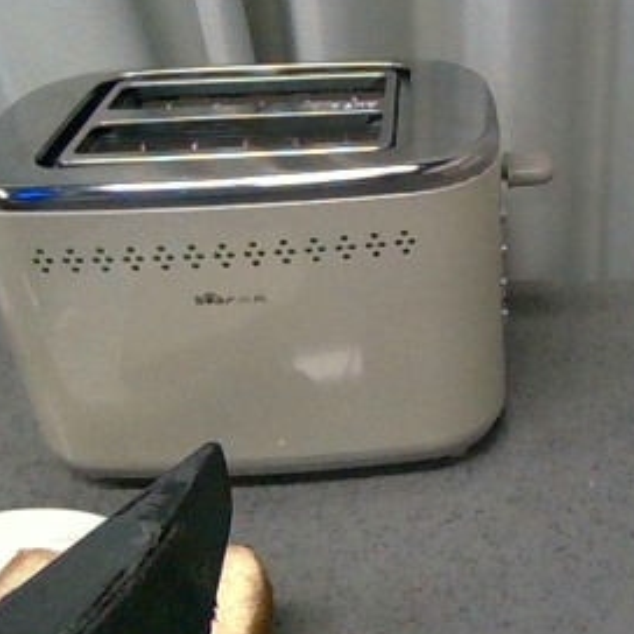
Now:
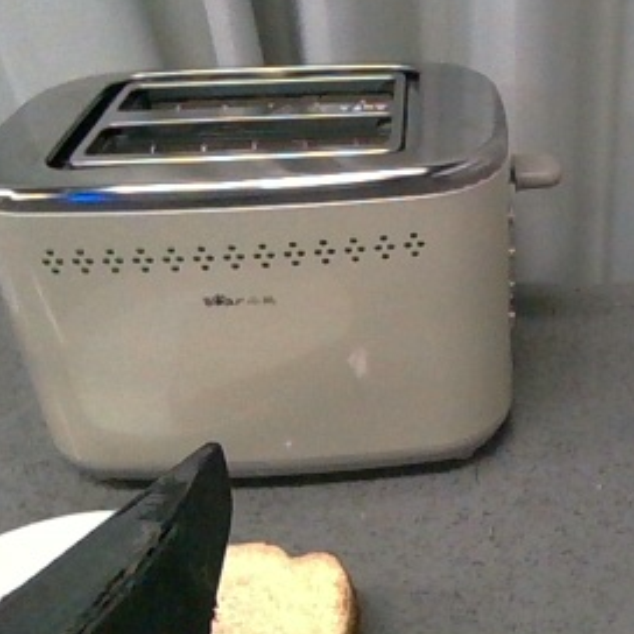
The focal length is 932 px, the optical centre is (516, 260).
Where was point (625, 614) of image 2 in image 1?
[618, 611]
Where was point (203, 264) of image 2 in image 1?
[194, 262]
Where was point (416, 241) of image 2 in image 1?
[406, 238]
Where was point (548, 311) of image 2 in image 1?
[542, 308]
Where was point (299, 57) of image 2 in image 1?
[291, 54]
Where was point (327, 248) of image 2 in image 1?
[318, 246]
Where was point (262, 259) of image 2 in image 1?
[252, 258]
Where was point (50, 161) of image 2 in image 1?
[40, 160]
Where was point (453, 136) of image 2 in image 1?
[444, 133]
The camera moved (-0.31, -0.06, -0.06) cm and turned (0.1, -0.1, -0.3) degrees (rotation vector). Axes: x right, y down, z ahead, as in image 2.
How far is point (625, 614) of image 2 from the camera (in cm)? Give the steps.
Match in image 1: (618, 611)
Lens distortion: small
Without the rotation = (618, 611) rotated by (-0.1, 0.1, 0.3) degrees = (618, 613)
Disparity in x = 618 - 625 = -7 px, too small to triangulate
Depth by eye ≈ 42.1 cm
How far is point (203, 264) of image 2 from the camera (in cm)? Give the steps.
Match in image 1: (194, 262)
Lens distortion: small
Without the rotation = (194, 262) rotated by (-0.1, 0.1, 0.3) degrees = (196, 262)
Disparity in x = 196 - 203 = -7 px, too small to triangulate
Depth by eye ≈ 41.4 cm
